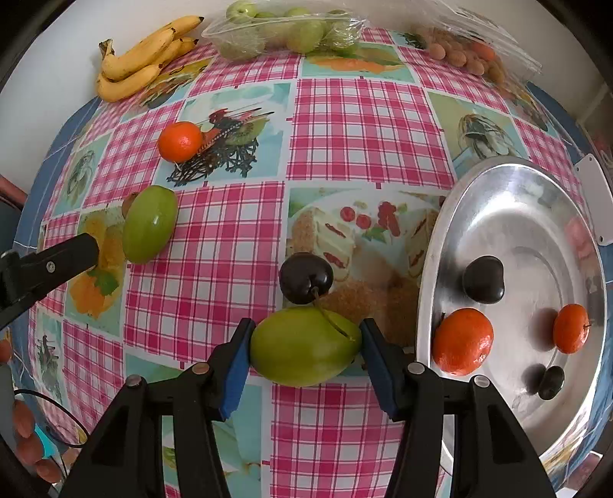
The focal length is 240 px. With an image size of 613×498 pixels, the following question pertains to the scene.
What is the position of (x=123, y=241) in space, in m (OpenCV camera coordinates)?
(-0.123, -0.015, 0.123)

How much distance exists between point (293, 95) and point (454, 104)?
15.8 cm

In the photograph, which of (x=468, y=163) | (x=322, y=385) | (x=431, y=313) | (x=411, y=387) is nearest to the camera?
(x=411, y=387)

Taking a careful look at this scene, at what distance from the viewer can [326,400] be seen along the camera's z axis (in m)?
0.117

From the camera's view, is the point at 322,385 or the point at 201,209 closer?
the point at 322,385

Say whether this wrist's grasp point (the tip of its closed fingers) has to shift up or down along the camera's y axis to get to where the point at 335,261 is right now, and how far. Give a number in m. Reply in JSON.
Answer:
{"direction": "up", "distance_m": 0.038}

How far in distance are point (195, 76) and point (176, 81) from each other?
3.2 cm

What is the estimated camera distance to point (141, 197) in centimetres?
12.2

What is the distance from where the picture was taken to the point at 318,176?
0.487 ft

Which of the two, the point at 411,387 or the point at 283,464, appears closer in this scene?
the point at 411,387

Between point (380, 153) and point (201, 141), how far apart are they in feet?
0.453

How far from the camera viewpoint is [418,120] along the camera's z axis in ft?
0.504

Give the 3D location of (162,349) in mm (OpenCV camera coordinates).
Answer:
(-97, 59, 131)

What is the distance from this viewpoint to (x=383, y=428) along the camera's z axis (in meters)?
0.109

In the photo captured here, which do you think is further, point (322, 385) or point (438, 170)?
point (438, 170)

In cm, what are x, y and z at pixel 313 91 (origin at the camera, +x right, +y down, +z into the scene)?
(0.8, -15.3, 17.0)

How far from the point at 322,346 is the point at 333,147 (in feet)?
0.437

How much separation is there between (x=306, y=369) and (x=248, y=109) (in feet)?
0.671

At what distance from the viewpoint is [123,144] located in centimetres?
18.7

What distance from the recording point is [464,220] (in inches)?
4.72

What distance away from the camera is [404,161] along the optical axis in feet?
0.480

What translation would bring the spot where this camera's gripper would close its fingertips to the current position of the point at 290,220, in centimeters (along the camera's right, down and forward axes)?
(-1.0, -6.3, 1.4)

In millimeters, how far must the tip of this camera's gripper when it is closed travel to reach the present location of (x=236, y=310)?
44

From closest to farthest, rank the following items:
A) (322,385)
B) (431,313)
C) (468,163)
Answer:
1. (431,313)
2. (322,385)
3. (468,163)

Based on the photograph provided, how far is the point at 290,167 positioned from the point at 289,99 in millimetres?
81

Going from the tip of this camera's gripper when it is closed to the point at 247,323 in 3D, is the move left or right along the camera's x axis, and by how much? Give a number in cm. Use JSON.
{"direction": "left", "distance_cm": 2.9}

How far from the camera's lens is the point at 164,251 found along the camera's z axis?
0.486 ft
